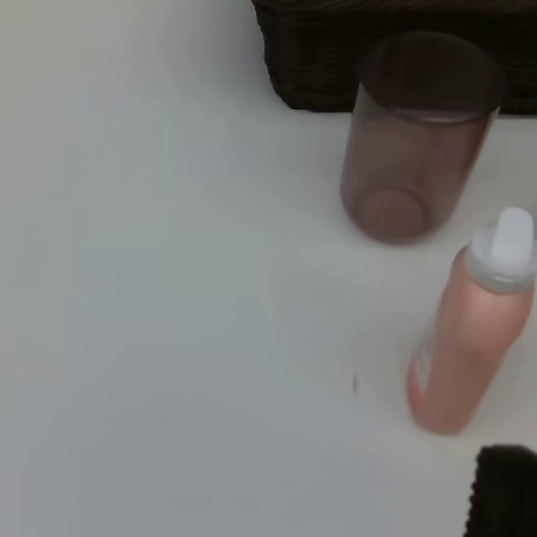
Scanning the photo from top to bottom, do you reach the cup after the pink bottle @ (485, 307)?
no
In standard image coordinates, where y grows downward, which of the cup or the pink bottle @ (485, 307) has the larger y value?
the pink bottle
